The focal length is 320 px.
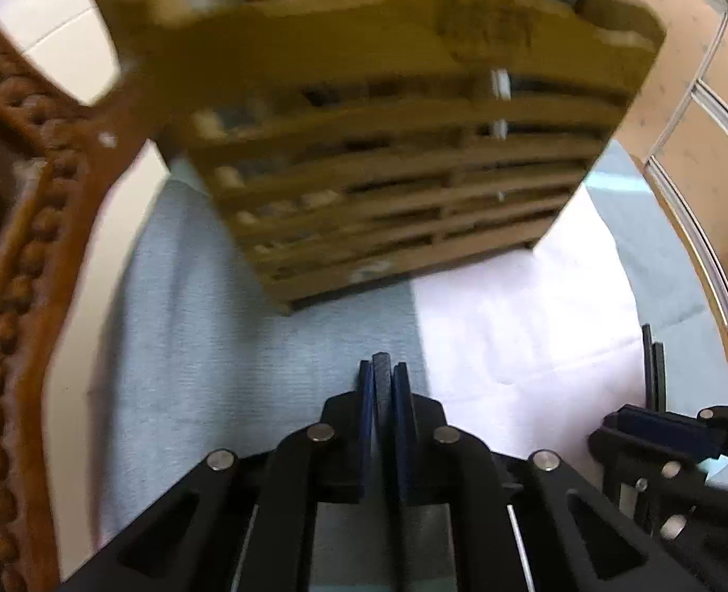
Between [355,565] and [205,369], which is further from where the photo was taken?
[205,369]

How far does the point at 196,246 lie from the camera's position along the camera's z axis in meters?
0.154

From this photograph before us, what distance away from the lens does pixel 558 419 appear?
0.114 meters

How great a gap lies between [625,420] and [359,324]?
12.6 cm

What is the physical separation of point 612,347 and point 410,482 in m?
0.132

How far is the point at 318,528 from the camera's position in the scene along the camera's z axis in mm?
97

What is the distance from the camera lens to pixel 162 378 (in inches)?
4.78

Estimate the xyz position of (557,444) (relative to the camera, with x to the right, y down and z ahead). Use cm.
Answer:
(8.1, 6.4, 10.9)

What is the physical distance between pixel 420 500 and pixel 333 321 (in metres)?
0.085

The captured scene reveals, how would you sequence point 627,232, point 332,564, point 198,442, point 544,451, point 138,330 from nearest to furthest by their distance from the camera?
point 544,451, point 332,564, point 198,442, point 138,330, point 627,232

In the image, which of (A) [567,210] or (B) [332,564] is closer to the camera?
(B) [332,564]

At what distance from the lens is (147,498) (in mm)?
97

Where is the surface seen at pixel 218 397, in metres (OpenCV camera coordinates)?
(-0.061, 0.042, 0.120)

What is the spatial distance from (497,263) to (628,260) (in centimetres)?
9.9

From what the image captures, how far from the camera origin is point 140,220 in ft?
0.506

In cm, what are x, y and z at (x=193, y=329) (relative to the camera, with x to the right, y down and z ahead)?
(-7.8, 1.5, 13.3)

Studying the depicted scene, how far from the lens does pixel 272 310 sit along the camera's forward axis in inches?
5.46

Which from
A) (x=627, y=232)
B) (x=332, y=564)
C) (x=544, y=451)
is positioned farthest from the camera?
(x=627, y=232)

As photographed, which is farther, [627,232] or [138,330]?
[627,232]

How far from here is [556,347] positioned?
0.129 meters

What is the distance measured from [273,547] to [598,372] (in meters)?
0.151

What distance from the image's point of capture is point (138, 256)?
0.481ft

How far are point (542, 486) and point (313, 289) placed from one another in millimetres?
105
